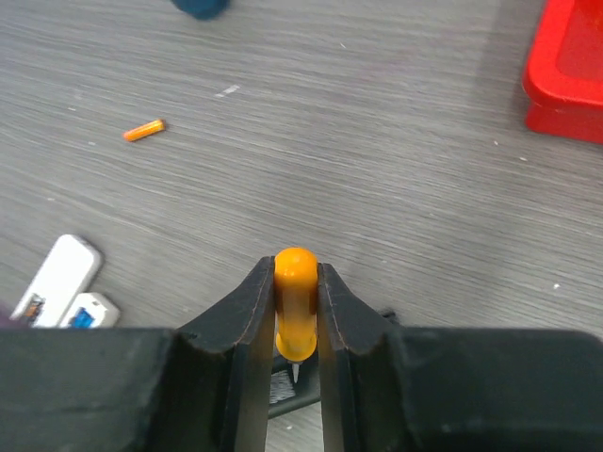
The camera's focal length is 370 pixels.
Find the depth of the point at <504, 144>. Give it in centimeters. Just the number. 27
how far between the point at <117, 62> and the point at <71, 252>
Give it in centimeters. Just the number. 21
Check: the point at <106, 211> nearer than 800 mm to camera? yes
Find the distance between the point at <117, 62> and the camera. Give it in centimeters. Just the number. 39
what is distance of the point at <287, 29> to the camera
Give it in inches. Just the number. 13
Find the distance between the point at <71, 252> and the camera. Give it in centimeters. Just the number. 34
